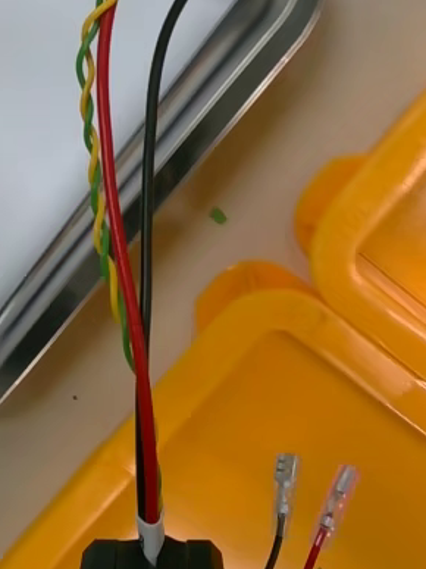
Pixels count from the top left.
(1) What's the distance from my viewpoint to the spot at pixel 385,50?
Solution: 23.7 centimeters.
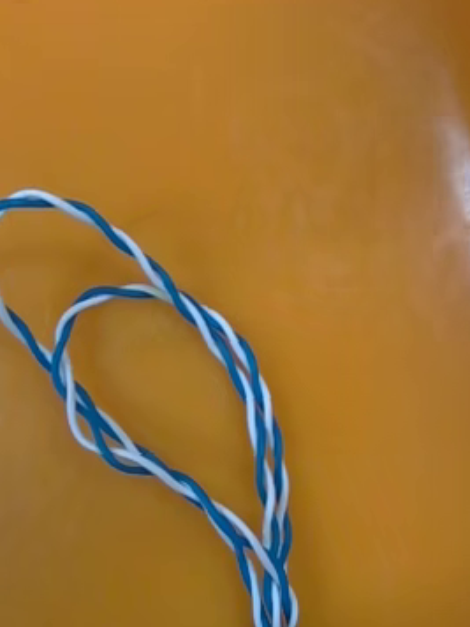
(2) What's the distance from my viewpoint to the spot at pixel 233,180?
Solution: 10.9 centimeters.
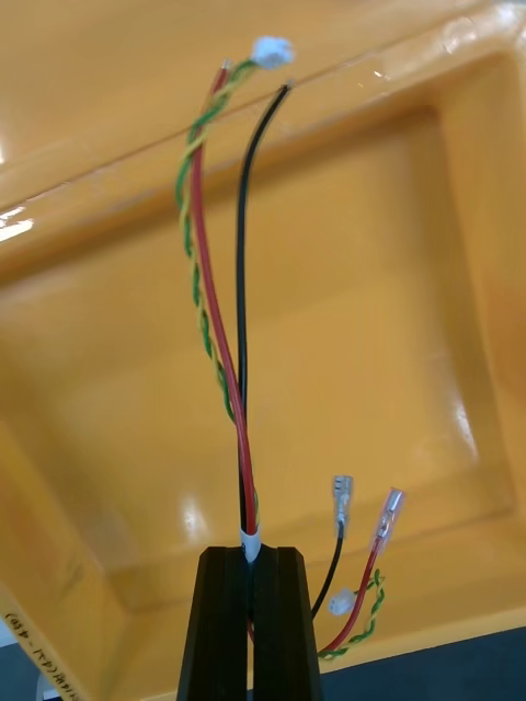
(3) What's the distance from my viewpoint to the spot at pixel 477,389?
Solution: 26.9 centimeters.
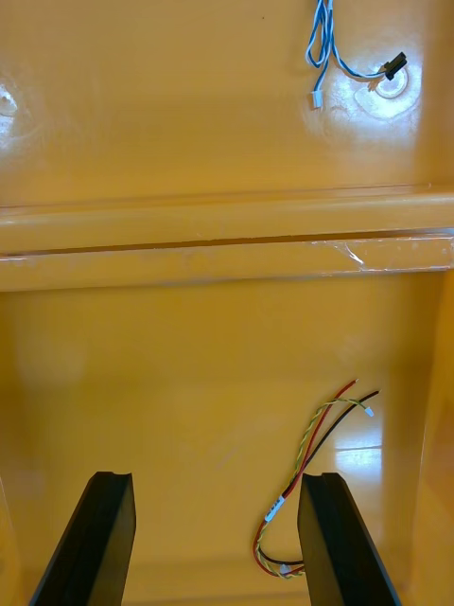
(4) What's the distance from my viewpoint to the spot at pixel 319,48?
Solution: 19.7 centimeters.
